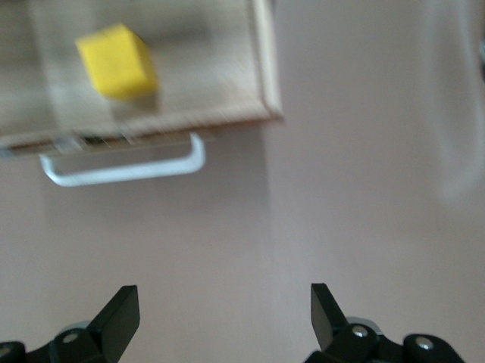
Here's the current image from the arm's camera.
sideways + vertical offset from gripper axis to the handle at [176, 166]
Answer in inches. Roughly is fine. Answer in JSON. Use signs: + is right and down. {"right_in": -3, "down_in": -2}
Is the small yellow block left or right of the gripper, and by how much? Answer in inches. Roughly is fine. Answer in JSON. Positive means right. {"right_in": -4}
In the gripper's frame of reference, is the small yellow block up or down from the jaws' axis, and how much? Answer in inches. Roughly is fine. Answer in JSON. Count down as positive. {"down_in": -6}
